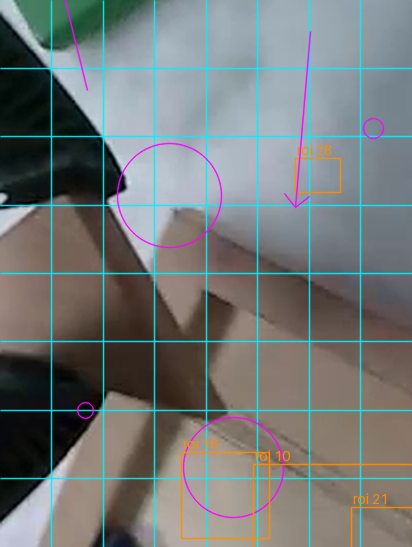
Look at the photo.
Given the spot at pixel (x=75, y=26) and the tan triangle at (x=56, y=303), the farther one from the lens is the spot at pixel (x=75, y=26).
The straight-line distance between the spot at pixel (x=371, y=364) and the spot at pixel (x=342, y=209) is 2.6 cm.
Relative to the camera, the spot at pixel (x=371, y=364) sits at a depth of 14.4 cm.
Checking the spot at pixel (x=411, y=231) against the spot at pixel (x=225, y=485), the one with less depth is the spot at pixel (x=411, y=231).
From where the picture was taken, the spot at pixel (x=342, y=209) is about 14.1 cm away.
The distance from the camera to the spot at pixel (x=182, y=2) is 14.4 cm.
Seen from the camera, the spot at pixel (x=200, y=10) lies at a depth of 14.3 cm.
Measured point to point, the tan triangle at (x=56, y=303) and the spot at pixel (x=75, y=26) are 5.3 cm apart.
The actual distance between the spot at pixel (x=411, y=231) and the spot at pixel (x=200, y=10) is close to 4.9 cm.
